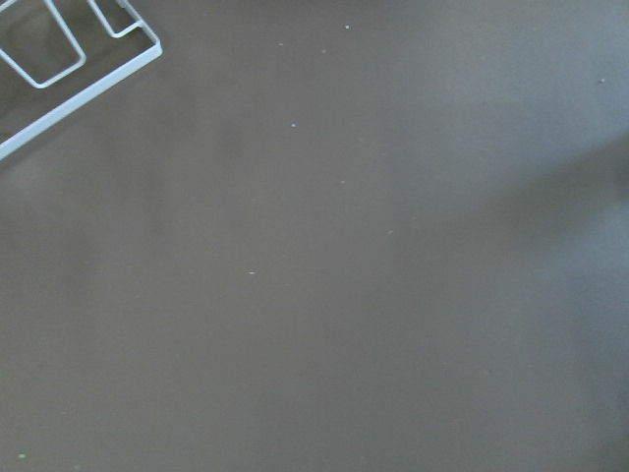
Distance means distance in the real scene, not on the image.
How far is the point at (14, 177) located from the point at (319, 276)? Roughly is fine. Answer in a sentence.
The estimated distance from the point at (319, 276) to the point at (14, 177) is 0.25 metres.
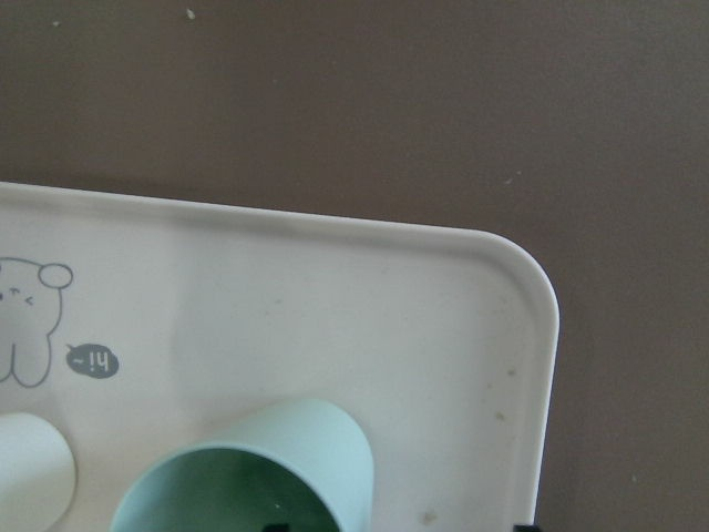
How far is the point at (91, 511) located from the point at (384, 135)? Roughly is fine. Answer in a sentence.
The estimated distance from the point at (384, 135) to the point at (91, 511) is 0.23 metres.
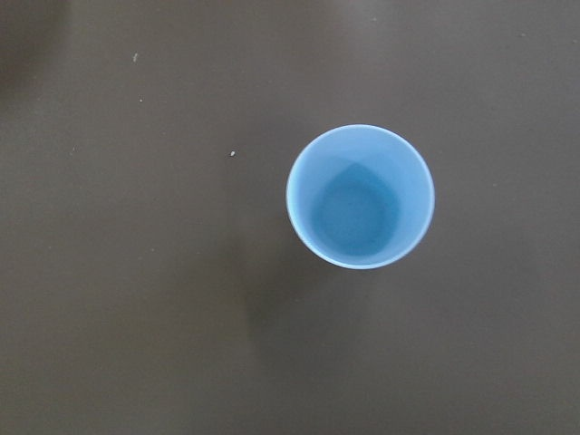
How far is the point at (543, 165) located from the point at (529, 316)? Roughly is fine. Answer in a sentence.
The estimated distance from the point at (529, 316) to the point at (543, 165) is 0.10 metres.
